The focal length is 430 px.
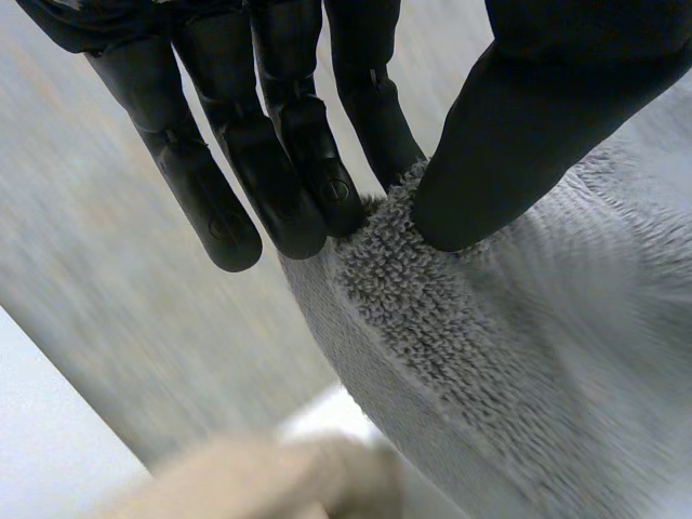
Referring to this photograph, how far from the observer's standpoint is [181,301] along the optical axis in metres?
0.616

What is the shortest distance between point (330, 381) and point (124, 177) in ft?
1.386

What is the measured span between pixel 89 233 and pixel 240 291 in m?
0.222

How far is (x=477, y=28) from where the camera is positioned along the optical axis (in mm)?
652

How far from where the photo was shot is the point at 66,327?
593mm

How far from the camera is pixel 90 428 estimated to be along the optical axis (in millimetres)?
575

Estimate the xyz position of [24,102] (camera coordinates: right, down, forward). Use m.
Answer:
(-0.427, -0.213, 0.556)

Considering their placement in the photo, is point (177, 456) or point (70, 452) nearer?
point (70, 452)

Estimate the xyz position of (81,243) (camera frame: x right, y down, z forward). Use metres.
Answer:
(-0.369, -0.027, 0.585)

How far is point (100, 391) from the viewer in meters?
0.610

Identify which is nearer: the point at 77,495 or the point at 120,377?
the point at 77,495

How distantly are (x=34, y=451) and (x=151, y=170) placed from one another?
14.91 inches

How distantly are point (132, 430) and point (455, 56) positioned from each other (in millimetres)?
746

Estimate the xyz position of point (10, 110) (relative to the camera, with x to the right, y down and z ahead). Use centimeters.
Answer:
(-44.4, -20.1, 55.4)

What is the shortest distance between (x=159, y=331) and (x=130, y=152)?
0.256m

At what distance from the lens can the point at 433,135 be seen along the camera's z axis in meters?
0.656

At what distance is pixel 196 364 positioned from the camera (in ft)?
2.063

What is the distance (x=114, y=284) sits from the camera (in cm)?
59.8

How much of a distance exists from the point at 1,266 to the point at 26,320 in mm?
80

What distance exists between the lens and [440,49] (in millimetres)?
645
